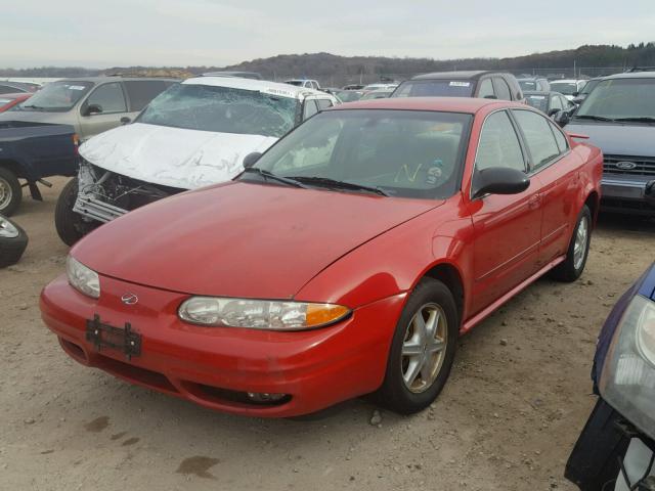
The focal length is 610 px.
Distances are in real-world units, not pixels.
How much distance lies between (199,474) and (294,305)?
0.86 meters

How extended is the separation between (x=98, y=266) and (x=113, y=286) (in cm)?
20

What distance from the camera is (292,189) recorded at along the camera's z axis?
139 inches

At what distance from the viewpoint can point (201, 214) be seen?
3207 millimetres

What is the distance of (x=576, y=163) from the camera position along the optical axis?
15.8 ft

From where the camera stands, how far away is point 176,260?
272cm

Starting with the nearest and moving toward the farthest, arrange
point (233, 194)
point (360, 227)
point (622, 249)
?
1. point (360, 227)
2. point (233, 194)
3. point (622, 249)

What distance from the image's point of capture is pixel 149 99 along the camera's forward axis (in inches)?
424

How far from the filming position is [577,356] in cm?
373

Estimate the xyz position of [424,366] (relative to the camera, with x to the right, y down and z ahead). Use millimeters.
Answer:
(483, 606, 3025)

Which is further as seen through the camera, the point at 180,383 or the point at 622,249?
the point at 622,249

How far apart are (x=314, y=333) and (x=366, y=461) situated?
689 mm

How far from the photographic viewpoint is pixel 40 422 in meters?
2.97

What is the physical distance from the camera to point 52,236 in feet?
21.6

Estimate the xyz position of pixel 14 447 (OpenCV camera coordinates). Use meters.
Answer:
(-1.43, 0.92, 2.77)

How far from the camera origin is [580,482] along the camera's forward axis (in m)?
1.98

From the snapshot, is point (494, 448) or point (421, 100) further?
point (421, 100)

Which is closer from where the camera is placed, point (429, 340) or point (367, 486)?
point (367, 486)

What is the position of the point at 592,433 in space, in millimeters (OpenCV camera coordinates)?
(863, 613, 1976)

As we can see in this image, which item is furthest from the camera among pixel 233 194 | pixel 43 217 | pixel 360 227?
pixel 43 217

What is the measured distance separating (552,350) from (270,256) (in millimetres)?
2121

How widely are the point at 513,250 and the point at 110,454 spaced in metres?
2.55

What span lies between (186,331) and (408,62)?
2490 inches
